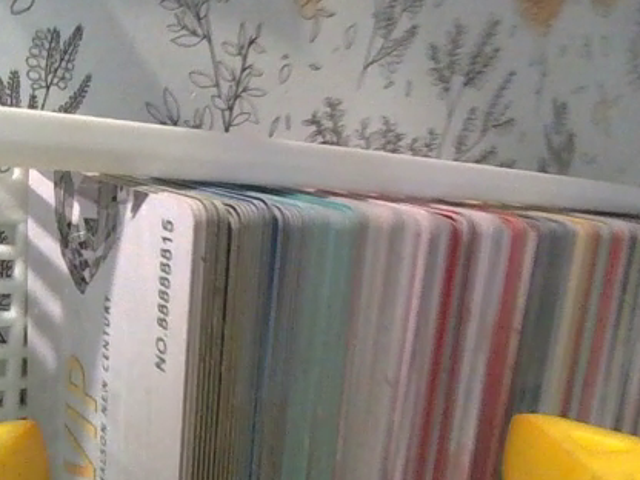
Operator: How far off is the VIP card at (103, 420) from whoever took this picture? Tell me briefly.
Robot: About 10.8 cm.
Operator: How far off is point (90, 200) from whoever took this picture? Tell me briefly.
Robot: About 10.4 cm.
Operator: How far off is the credit cards at (388, 388) from whoever took this picture? Tell me briefly.
Robot: About 12.0 cm.
